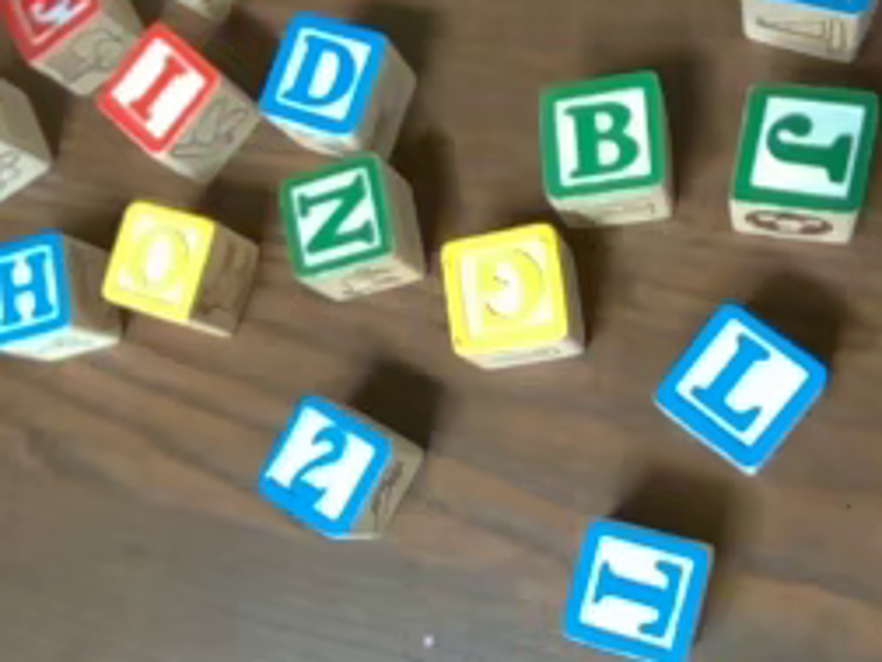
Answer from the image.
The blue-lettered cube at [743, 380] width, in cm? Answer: About 2.9 cm
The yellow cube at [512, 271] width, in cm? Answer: About 3.2 cm
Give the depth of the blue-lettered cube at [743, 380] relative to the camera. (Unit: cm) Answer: About 27.1 cm
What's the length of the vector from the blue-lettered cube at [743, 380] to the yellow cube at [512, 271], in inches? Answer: About 2.5 in
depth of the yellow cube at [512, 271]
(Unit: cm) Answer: About 29.0 cm
